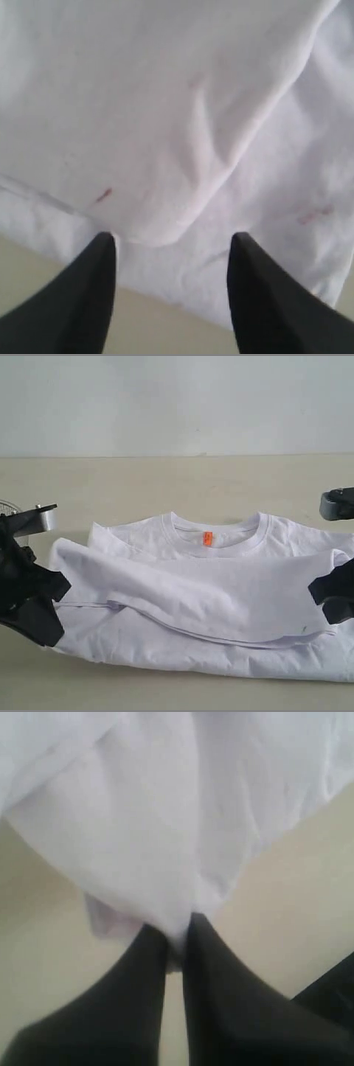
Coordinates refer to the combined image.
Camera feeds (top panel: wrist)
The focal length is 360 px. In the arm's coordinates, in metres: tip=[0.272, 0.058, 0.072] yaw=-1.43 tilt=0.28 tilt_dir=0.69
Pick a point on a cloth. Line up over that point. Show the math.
Cloth: pixel (186, 148)
Where the gripper would land: (191, 210)
Gap right in the picture ≈ -0.004 m
Gap up in the picture ≈ 0.031 m
Picture right, in the arm's axes = (cos(yaw), sin(yaw)) = (cos(-1.43), sin(-1.43)) = (0.140, -0.990)
Picture up, in the arm's axes = (-sin(yaw), cos(yaw)) = (0.990, 0.140)
Move = gap right × picture right + gap up × picture up = -0.004 × (0.140, -0.990) + 0.031 × (0.990, 0.140) = (0.030, 0.008) m
Target = tip + move = (0.272, 0.058) + (0.030, 0.008) = (0.302, 0.066) m
Distance to move = √(0.030² + 0.008²) = 0.031 m
Lined up to begin with (within 0.02 m)? 0.031 ≥ 0.02, so no
